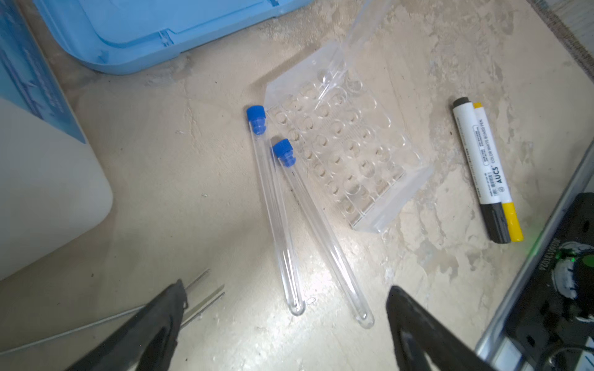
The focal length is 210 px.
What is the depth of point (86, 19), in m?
0.17
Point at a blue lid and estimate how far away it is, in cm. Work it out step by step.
Position in the image: (281, 148)
Opposite edges: (278, 142), (292, 165)
Size in the image = sqrt((292 - 278)^2 + (165 - 142)^2) = 27 px
Physical size ≈ 2.2 cm
Depth = focal length * physical size / size in the image = 210 * 2.2 / 27 = 17.1 cm
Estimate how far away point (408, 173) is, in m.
0.21
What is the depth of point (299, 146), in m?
0.19
